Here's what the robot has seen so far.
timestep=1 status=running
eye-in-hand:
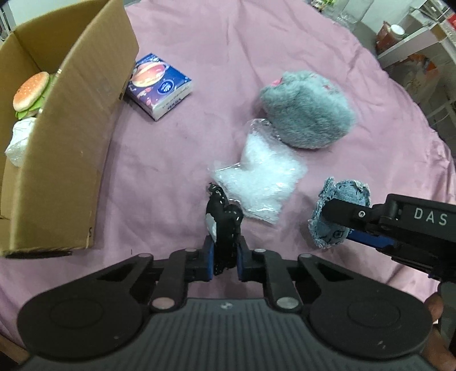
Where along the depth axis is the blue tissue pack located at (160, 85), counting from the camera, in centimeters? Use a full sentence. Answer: In camera coordinates, the blue tissue pack located at (160, 85) has a depth of 18.1 centimeters.
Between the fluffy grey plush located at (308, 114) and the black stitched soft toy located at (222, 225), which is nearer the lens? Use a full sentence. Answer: In this photo, of the black stitched soft toy located at (222, 225) and the fluffy grey plush located at (308, 114), the one closer to the camera is the black stitched soft toy.
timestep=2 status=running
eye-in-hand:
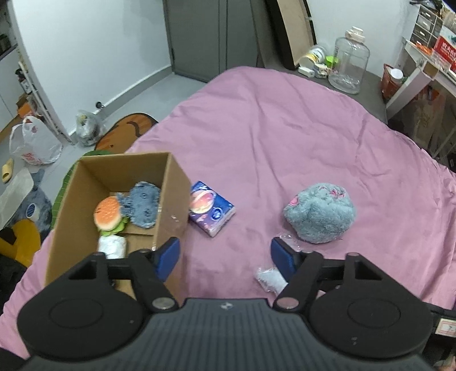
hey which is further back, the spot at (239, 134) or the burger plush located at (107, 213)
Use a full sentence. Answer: For the spot at (239, 134) versus the burger plush located at (107, 213), the deeper object is the spot at (239, 134).
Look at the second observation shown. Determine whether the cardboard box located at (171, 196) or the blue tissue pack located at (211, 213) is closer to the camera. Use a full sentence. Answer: Measured from the camera, the closer of the cardboard box located at (171, 196) and the blue tissue pack located at (211, 213) is the cardboard box.
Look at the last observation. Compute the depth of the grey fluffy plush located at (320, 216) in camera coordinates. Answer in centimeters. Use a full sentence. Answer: The camera sees the grey fluffy plush located at (320, 216) at a depth of 24.4 centimeters.
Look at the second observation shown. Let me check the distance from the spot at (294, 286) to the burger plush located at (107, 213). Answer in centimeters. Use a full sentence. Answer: distance from the spot at (294, 286) to the burger plush located at (107, 213) is roughly 27.2 centimeters
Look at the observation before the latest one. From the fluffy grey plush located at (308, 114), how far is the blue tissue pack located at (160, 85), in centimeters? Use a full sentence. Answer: The distance of the fluffy grey plush located at (308, 114) from the blue tissue pack located at (160, 85) is about 14.2 centimeters.
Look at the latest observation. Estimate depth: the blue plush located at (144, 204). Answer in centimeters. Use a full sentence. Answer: Relative to the camera, the blue plush located at (144, 204) sits at a depth of 28.1 centimeters.
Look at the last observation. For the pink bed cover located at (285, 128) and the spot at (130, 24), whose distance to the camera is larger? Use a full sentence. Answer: Of the pink bed cover located at (285, 128) and the spot at (130, 24), the more distant from the viewpoint is the spot at (130, 24).
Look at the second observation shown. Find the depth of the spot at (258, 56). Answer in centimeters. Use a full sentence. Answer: Along the camera's viewing axis, the spot at (258, 56) is 58.1 centimeters out.
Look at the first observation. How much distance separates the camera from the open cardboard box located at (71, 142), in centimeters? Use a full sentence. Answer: The camera sees the open cardboard box located at (71, 142) at a depth of 10.3 centimeters.
